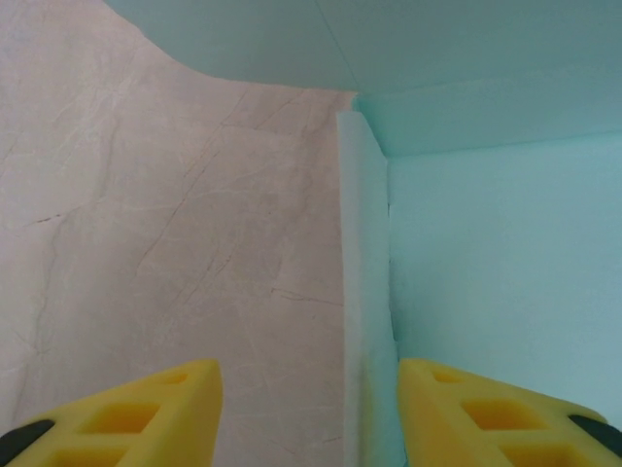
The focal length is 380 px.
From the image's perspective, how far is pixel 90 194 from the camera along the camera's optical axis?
0.632 feet

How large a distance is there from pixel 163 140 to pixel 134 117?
0.082 ft

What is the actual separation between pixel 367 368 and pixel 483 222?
0.06 metres

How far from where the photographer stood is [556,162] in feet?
0.38

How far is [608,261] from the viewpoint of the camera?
0.11 m

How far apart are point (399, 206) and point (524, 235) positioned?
39 millimetres

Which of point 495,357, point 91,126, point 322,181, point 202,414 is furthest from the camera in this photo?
point 91,126

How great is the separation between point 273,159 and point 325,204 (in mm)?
30

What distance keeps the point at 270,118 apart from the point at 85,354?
0.458 ft

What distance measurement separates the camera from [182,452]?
67 millimetres

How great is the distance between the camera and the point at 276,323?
144mm

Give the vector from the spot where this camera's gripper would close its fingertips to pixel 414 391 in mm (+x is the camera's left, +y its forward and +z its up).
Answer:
(-22, -13, 2)

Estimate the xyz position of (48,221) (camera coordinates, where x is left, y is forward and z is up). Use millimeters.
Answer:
(138, 202, 7)

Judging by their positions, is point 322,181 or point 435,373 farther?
point 322,181

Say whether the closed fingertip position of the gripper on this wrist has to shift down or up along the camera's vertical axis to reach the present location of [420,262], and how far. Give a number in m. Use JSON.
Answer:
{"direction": "up", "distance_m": 0.026}

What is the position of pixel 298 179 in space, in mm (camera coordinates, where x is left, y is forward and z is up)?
(3, 149, 21)

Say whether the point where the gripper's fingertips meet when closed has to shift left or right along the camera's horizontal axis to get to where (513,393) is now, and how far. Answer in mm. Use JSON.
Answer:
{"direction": "right", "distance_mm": 38}

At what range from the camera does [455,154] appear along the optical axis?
0.421 feet

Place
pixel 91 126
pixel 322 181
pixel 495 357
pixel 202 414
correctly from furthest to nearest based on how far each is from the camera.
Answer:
pixel 91 126
pixel 322 181
pixel 495 357
pixel 202 414

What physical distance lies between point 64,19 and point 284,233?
0.20 meters

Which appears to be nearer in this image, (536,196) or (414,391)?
(414,391)

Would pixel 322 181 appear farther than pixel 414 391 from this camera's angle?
Yes

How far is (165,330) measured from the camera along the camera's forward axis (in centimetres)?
16.3

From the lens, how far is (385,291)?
12.4 centimetres

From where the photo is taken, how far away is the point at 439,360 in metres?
0.12

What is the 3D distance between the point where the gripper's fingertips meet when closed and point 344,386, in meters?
0.04

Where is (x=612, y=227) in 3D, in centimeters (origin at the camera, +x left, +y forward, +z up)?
(-8.8, 10.9, 0.2)
